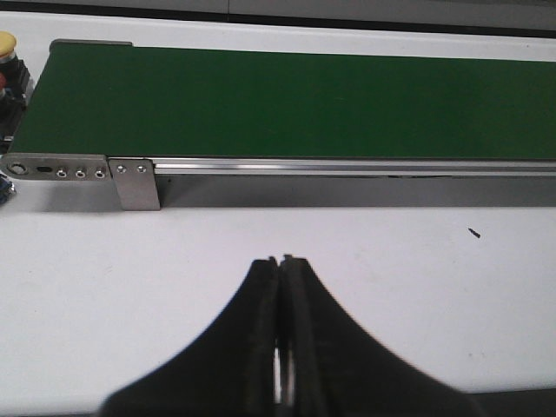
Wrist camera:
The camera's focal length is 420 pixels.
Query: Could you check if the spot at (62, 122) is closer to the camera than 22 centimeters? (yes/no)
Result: no
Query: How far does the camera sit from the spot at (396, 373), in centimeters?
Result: That's 6.6 centimeters.
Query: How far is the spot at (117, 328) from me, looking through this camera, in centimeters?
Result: The camera is 32.6 centimeters from the spot at (117, 328).
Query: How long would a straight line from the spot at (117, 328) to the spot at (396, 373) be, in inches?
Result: Estimated: 12.1 inches.
